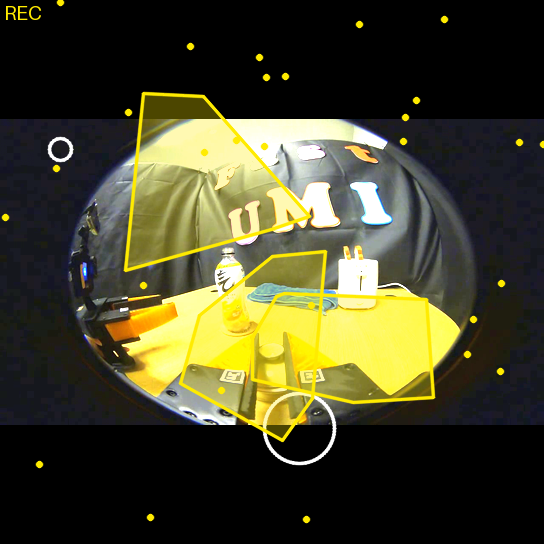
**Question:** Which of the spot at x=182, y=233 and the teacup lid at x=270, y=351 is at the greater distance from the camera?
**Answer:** The spot at x=182, y=233.

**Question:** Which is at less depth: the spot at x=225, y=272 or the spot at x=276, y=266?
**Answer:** The spot at x=225, y=272.

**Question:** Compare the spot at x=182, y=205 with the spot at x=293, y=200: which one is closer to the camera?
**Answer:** The spot at x=293, y=200.

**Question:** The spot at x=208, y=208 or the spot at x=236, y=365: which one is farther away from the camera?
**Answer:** The spot at x=208, y=208.

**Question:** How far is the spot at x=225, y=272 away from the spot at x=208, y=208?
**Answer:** 45.1 in.

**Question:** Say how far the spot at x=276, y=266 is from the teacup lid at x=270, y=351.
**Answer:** 28.7 in.

